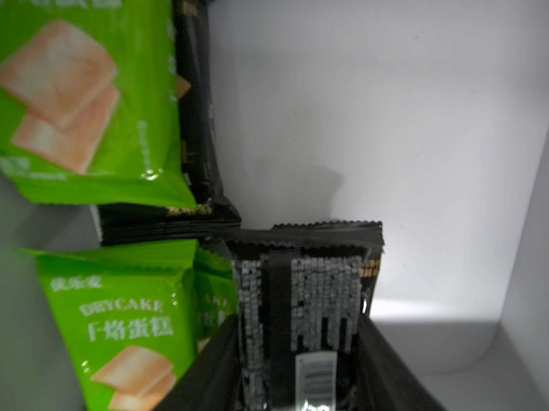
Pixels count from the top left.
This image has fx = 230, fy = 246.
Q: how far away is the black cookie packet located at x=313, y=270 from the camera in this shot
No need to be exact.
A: Around 7 centimetres
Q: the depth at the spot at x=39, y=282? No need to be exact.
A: Around 8 centimetres
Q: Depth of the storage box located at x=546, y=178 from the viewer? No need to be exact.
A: Around 8 centimetres
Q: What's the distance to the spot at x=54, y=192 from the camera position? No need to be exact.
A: Around 7 centimetres
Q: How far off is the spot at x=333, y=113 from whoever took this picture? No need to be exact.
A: Around 8 centimetres
